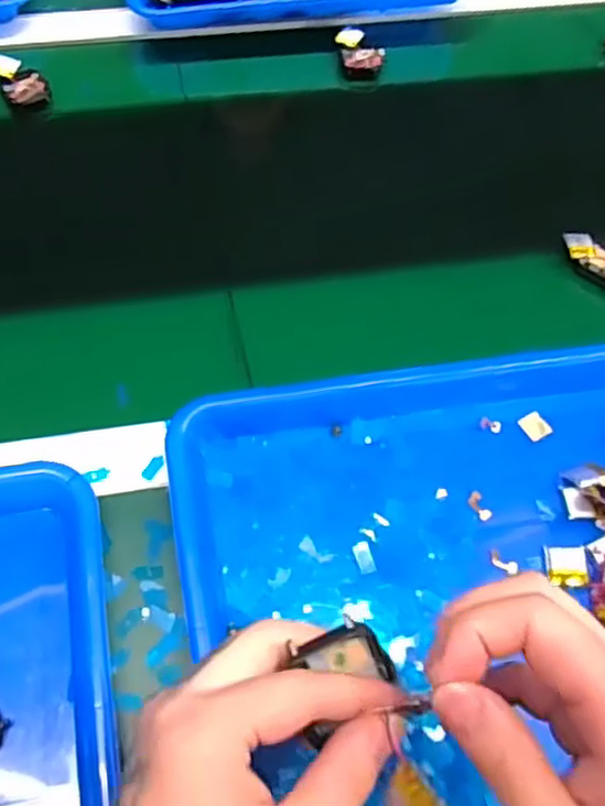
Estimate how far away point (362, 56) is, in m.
0.632
